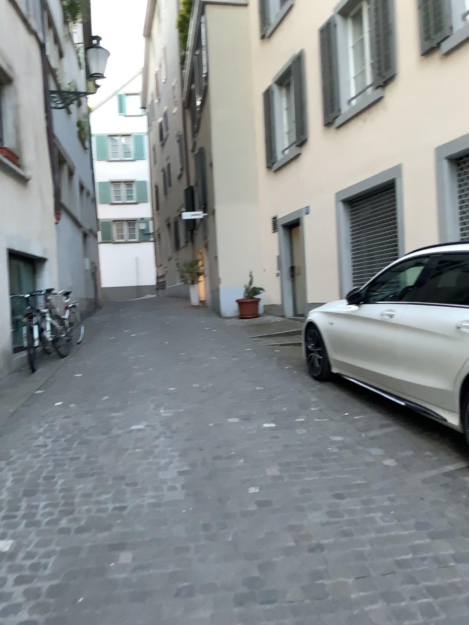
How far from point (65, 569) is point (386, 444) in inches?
91.8

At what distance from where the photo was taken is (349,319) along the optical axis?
4.85 metres

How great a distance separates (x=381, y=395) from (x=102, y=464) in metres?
2.38

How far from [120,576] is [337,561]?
97cm

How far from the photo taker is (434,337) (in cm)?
362

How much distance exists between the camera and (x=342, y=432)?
4.03 m

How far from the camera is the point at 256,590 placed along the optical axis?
2.17m

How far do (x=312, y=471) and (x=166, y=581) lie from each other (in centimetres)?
137

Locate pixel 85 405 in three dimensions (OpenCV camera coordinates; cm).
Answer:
(-141, 95, 494)

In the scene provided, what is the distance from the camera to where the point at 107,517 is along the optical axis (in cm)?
279

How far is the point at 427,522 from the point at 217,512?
109 cm

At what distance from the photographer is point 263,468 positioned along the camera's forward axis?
340 cm

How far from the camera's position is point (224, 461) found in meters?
3.53

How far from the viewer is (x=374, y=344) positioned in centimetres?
442

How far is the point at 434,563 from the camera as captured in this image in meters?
2.32

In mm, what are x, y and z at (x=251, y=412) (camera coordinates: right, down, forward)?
(162, 954, 4633)

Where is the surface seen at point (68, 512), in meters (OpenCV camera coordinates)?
(-0.91, 1.14, 2.86)
